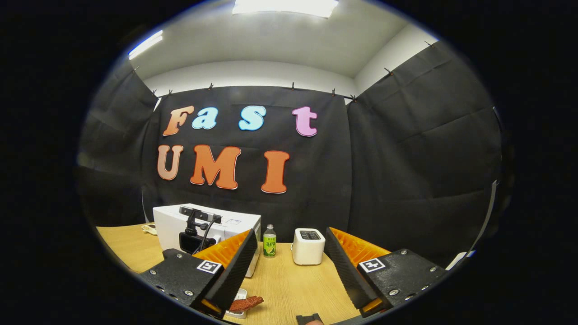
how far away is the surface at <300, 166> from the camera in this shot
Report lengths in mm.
I'd say 915 millimetres.

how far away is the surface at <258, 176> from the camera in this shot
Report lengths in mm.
I'd say 875 millimetres.

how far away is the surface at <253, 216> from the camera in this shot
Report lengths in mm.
I'd say 595 millimetres.

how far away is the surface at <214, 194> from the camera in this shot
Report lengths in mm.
I'd say 813 millimetres.

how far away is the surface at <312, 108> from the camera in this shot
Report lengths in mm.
I'd say 1009 millimetres.

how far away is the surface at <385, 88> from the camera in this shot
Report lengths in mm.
I'd say 703 millimetres.

